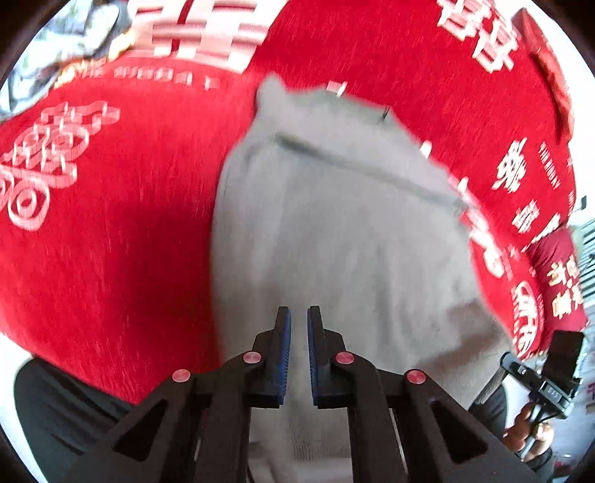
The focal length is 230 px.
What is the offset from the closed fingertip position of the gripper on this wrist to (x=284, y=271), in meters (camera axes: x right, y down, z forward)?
(-0.013, -0.020, 0.072)

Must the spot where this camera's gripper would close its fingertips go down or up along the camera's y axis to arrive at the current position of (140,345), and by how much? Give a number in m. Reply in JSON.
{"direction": "down", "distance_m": 0.034}

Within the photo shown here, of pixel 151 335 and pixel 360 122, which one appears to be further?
pixel 360 122

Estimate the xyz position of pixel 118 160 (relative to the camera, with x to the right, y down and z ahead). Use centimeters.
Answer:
(-17.9, -9.3, 15.8)

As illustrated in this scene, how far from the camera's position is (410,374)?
65 millimetres

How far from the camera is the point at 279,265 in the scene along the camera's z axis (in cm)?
20.3

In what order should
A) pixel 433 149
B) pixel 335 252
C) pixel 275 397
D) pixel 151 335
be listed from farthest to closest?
pixel 433 149 → pixel 335 252 → pixel 151 335 → pixel 275 397

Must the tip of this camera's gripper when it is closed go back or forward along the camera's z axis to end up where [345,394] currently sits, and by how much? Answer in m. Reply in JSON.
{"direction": "back", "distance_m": 0.067}

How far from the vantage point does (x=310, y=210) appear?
23.5 cm

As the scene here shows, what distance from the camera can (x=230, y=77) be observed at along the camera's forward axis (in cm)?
31.9

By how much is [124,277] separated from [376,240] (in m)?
0.25

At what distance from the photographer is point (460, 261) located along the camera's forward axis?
308mm

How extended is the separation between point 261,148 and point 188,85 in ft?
0.62

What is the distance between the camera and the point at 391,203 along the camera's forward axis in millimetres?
283

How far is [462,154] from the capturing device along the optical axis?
465 mm

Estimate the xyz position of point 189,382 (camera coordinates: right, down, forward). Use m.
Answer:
(-0.037, 0.043, 0.062)

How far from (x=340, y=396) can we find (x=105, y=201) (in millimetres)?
221

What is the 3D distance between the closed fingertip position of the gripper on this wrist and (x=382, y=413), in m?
0.09

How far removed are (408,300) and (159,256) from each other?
253 millimetres

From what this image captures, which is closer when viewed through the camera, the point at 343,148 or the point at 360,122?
the point at 343,148

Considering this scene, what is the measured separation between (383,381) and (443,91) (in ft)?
1.92

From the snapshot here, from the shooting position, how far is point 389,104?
1.310 ft

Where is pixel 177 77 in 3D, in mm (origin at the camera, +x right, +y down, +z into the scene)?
(-200, -289, 249)

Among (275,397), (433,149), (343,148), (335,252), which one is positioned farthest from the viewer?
(433,149)

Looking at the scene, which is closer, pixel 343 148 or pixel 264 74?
pixel 343 148

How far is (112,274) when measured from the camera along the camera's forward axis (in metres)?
0.14

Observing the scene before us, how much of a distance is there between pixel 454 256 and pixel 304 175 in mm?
262
